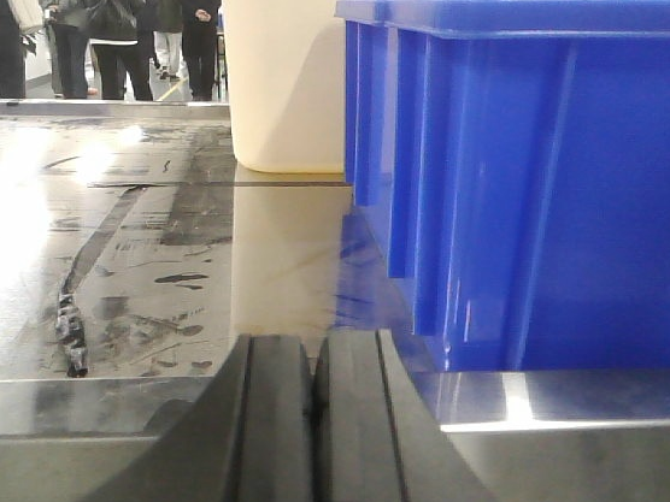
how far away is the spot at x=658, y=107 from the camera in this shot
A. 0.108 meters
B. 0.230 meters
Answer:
B
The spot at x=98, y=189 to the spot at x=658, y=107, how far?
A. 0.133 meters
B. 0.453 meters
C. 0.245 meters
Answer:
B
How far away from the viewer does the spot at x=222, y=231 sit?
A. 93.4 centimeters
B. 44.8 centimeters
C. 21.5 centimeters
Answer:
B
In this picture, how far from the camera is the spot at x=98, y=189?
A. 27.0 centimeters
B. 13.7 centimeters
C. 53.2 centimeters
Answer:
C
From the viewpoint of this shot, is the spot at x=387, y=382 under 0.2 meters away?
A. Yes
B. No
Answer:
A
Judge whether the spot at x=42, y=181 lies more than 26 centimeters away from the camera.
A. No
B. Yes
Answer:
B
